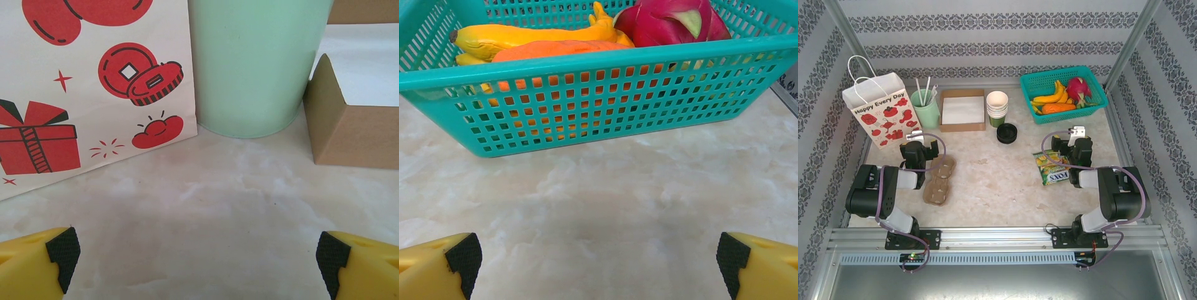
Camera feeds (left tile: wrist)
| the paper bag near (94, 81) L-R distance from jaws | 5.9 cm left |
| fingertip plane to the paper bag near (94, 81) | 7.3 cm |
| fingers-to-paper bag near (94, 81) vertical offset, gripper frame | 4.7 cm up |
